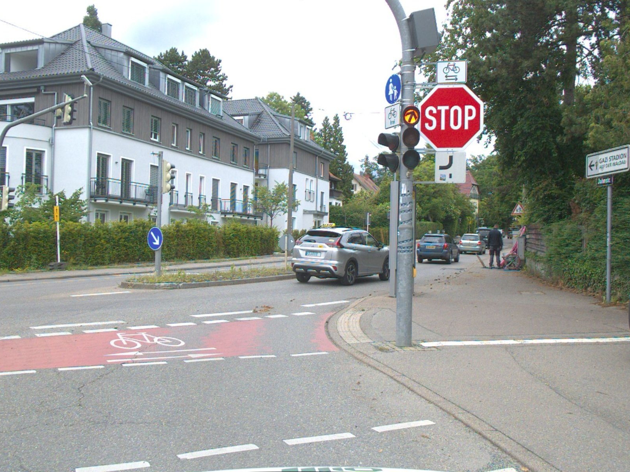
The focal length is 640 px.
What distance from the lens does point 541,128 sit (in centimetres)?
2097

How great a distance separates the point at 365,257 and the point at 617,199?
754 cm

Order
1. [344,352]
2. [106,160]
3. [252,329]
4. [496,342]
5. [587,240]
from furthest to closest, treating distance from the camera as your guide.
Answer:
[106,160], [587,240], [252,329], [496,342], [344,352]

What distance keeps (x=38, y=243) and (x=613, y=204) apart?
21.9m

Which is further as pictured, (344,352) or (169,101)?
(169,101)

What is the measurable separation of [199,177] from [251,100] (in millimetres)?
23634

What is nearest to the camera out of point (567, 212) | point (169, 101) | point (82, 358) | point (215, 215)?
point (82, 358)

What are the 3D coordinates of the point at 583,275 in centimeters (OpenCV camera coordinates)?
(670, 95, 1606)

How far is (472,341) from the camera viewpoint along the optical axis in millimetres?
9260

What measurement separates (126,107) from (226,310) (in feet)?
93.8

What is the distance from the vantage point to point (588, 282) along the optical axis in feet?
52.5

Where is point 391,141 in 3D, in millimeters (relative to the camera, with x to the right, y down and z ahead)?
(1084, -1292, 9098)

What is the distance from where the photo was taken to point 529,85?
1985cm

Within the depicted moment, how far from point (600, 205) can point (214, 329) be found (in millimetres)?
9943

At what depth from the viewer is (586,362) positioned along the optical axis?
25.8 feet

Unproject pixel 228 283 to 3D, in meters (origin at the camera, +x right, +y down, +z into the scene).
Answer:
(-2.48, 1.29, 18.05)

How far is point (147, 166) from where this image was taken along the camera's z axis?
130 ft

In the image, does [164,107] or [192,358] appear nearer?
[192,358]

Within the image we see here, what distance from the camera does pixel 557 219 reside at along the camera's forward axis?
19.2 meters

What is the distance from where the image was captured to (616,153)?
531 inches

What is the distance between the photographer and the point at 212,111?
49056mm

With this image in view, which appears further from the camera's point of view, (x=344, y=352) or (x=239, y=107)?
(x=239, y=107)

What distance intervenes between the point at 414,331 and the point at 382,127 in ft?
10.5
